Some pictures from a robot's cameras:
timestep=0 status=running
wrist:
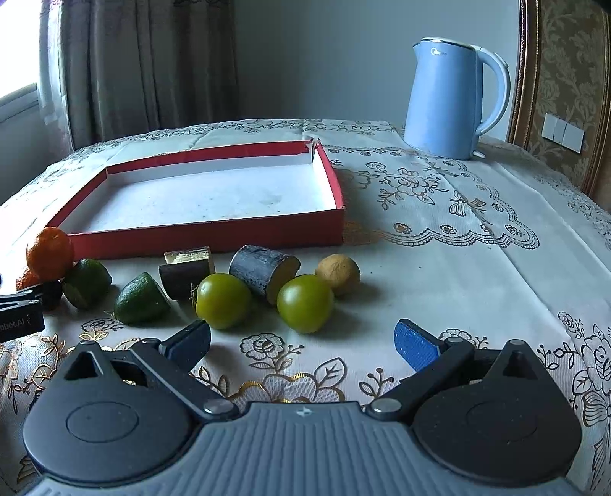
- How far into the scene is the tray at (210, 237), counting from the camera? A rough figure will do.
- 0.22 metres
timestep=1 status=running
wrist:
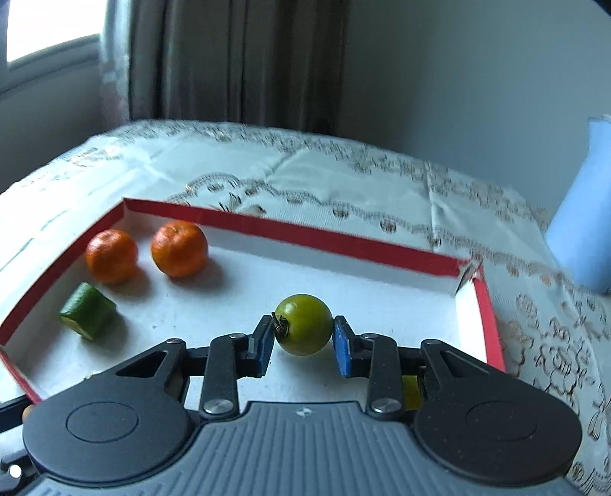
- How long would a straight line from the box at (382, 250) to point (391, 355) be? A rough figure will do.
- 0.14 metres
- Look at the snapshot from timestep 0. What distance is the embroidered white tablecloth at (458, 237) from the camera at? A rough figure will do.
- 0.26 metres
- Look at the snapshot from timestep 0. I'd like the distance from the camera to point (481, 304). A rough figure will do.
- 0.19 metres
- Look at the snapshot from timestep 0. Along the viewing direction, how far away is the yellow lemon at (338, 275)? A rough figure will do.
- 0.19 metres
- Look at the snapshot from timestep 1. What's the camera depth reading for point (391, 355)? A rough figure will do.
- 0.08 metres
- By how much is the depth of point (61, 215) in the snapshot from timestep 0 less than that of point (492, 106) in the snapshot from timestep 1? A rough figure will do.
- 0.46 metres
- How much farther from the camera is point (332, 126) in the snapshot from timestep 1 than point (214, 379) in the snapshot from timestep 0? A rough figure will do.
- 1.04 metres
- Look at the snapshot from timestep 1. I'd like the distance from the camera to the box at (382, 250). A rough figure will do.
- 0.21 metres
